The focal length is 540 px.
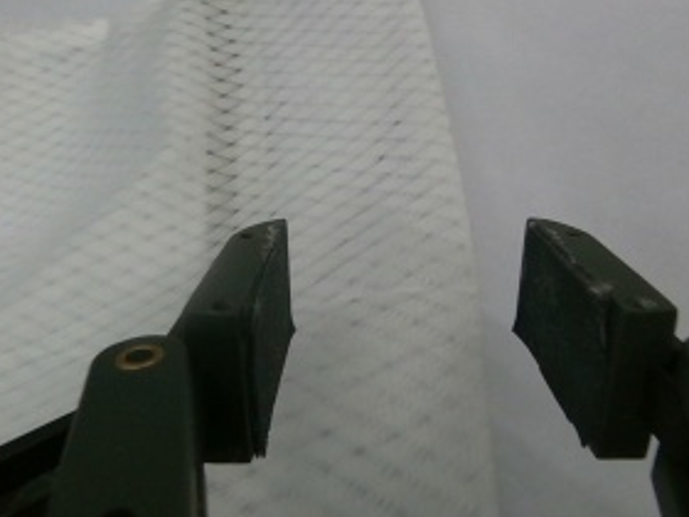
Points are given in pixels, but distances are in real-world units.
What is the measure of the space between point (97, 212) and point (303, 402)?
10.0 centimetres

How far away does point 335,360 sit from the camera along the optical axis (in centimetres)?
15.4

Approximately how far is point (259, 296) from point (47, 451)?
0.106 ft

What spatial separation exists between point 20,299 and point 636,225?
195mm

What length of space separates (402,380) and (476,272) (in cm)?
3.8

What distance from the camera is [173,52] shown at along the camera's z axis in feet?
0.681

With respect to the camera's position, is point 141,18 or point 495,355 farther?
point 141,18

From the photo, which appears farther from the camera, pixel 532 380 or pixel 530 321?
pixel 532 380

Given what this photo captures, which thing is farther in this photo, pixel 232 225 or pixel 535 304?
pixel 232 225

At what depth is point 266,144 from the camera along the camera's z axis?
0.187 metres

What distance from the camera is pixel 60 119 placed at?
218 mm

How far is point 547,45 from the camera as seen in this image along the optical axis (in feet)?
0.584

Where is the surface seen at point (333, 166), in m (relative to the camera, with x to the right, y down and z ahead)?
(-0.003, -0.031, 0.178)

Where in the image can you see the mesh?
[227, 198]

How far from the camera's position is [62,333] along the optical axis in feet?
0.575

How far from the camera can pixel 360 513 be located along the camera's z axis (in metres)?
0.138

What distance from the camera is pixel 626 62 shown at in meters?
0.168

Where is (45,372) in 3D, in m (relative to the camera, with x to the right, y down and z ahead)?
(-0.092, 0.035, 0.171)
